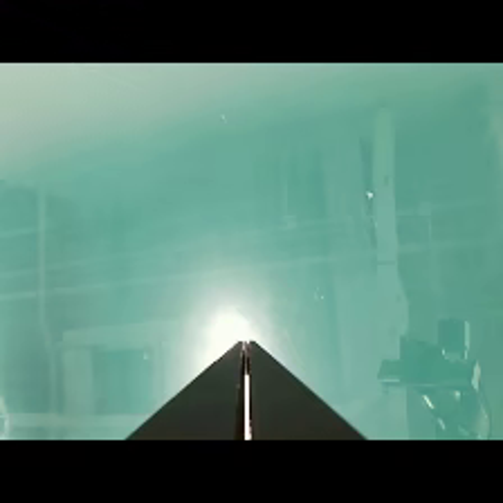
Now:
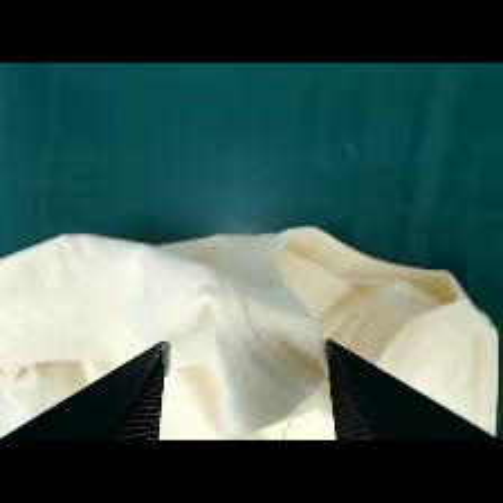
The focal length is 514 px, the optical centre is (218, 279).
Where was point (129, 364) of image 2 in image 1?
on the gripper
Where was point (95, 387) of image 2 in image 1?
on the gripper
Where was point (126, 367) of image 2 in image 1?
on the gripper
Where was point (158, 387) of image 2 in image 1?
on the gripper
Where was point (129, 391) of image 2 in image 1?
on the gripper
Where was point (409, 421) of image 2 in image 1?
on the gripper
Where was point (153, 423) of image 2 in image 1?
on the gripper
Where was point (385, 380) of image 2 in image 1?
on the gripper
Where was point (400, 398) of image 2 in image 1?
on the gripper
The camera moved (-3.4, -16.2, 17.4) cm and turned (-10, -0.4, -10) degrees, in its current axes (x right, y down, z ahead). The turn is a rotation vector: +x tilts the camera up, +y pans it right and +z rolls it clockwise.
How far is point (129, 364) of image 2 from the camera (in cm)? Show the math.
Match in image 1: it moves with the camera, so can't triangulate
Estimated depth ≈ 14.8 cm
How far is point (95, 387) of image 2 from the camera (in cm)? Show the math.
Match in image 1: it moves with the camera, so can't triangulate
Estimated depth ≈ 13.0 cm
